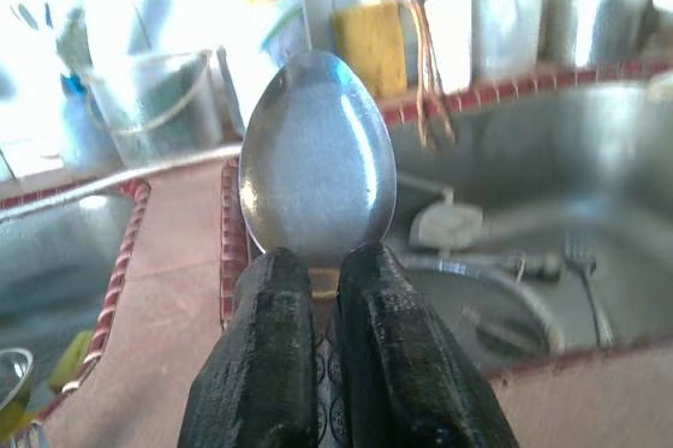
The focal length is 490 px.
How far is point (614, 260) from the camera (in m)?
0.446
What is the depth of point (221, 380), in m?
0.062
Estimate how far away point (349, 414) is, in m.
0.079
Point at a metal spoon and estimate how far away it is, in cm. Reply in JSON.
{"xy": [315, 157], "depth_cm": 11.5}
